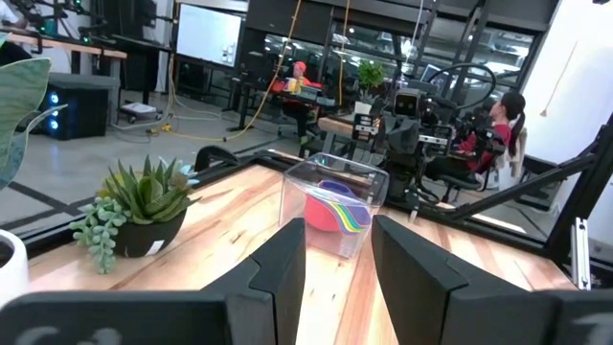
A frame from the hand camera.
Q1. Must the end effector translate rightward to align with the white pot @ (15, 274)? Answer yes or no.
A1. No.

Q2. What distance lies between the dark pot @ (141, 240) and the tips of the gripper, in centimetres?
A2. The dark pot @ (141, 240) is 31.4 cm away.

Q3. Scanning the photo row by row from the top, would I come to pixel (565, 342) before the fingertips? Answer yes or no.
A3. No.

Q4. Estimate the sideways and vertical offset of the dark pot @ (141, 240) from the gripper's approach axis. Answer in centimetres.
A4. In the gripper's own frame, pointing the fingers straight at the dark pot @ (141, 240) calls for a shift of 20.0 cm to the left and 13.1 cm down.

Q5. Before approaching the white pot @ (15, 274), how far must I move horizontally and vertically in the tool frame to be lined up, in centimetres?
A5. You'd move 22.5 cm to the left and 8.9 cm down.

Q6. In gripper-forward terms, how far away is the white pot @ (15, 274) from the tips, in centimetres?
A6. 9.0 cm.

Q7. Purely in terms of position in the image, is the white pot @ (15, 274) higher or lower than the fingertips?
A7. In the image, the white pot @ (15, 274) appears lower than the fingertips.

